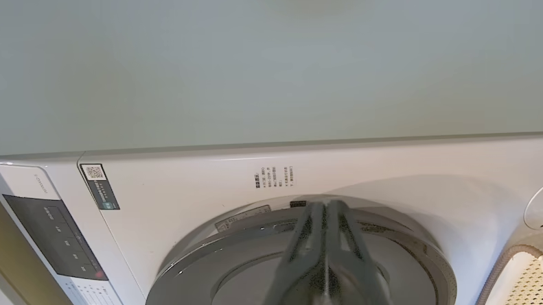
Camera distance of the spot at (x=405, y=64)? It's 32.6 centimetres away.
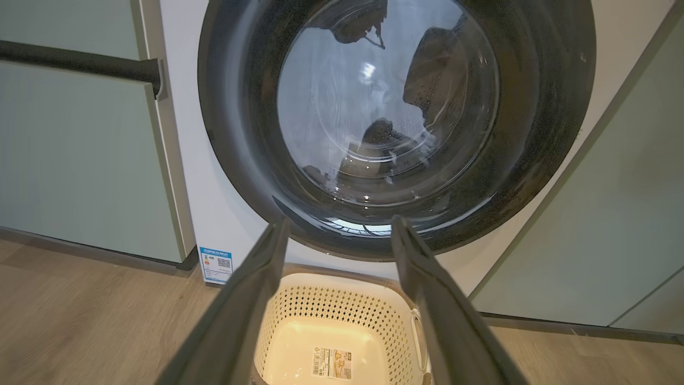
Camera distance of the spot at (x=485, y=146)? It's 36.0 centimetres away.
